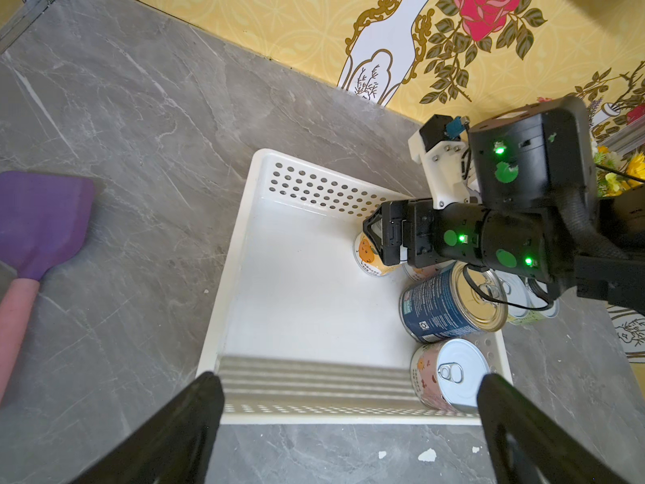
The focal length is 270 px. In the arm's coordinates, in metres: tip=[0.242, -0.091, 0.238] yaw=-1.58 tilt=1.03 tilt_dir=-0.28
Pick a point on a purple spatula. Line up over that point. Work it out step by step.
Purple spatula: pixel (31, 234)
Going straight down, the gripper lands at: (255, 393)
Gap right in the picture ≈ -0.229 m
Gap up in the picture ≈ 0.125 m
Picture right, in the arm's axes = (cos(yaw), sin(yaw)) = (cos(-1.58), sin(-1.58)) = (-0.009, -1.000)
Picture up, in the arm's axes = (-sin(yaw), cos(yaw)) = (1.000, -0.009)
Move = gap right * picture right + gap up * picture up = -0.229 * (-0.009, -1.000) + 0.125 * (1.000, -0.009) = (0.127, 0.228) m
Target = tip + move = (0.242, -0.091) + (0.127, 0.228) = (0.369, 0.137) m
Length of the move = sqrt(0.127^2 + 0.228^2) = 0.261 m
Already lined up (within 0.02 m)? 0.261 >= 0.02, so no
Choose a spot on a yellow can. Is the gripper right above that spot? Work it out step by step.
Yellow can: pixel (369, 259)
Going straight down, the gripper lands at: (255, 393)
Gap right in the picture ≈ 0.131 m
Gap up in the picture ≈ 0.156 m
Picture right, in the arm's axes = (cos(yaw), sin(yaw)) = (cos(-1.58), sin(-1.58)) = (-0.009, -1.000)
Picture up, in the arm's axes = (-sin(yaw), cos(yaw)) = (1.000, -0.009)
Move = gap right * picture right + gap up * picture up = 0.131 * (-0.009, -1.000) + 0.156 * (1.000, -0.009) = (0.155, -0.132) m
Target = tip + move = (0.242, -0.091) + (0.155, -0.132) = (0.397, -0.223) m
Length of the move = sqrt(0.155^2 + (-0.132)^2) = 0.204 m
Lined up (within 0.02 m)? 0.204 >= 0.02, so no
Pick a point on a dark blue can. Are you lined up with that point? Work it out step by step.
Dark blue can: pixel (451, 304)
Going straight down, the gripper lands at: (255, 393)
Gap right in the picture ≈ 0.194 m
Gap up in the picture ≈ 0.083 m
Picture right, in the arm's axes = (cos(yaw), sin(yaw)) = (cos(-1.58), sin(-1.58)) = (-0.009, -1.000)
Picture up, in the arm's axes = (-sin(yaw), cos(yaw)) = (1.000, -0.009)
Move = gap right * picture right + gap up * picture up = 0.194 * (-0.009, -1.000) + 0.083 * (1.000, -0.009) = (0.081, -0.195) m
Target = tip + move = (0.242, -0.091) + (0.081, -0.195) = (0.323, -0.286) m
Length of the move = sqrt(0.081^2 + (-0.195)^2) = 0.211 m
Lined up (within 0.02 m)? 0.211 >= 0.02, so no
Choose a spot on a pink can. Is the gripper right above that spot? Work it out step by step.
Pink can: pixel (446, 378)
Going straight down, the gripper lands at: (255, 393)
Gap right in the picture ≈ 0.204 m
Gap up in the picture ≈ 0.013 m
Picture right, in the arm's axes = (cos(yaw), sin(yaw)) = (cos(-1.58), sin(-1.58)) = (-0.009, -1.000)
Picture up, in the arm's axes = (-sin(yaw), cos(yaw)) = (1.000, -0.009)
Move = gap right * picture right + gap up * picture up = 0.204 * (-0.009, -1.000) + 0.013 * (1.000, -0.009) = (0.011, -0.204) m
Target = tip + move = (0.242, -0.091) + (0.011, -0.204) = (0.253, -0.295) m
Length of the move = sqrt(0.011^2 + (-0.204)^2) = 0.204 m
Lined up (within 0.02 m)? 0.204 >= 0.02, so no
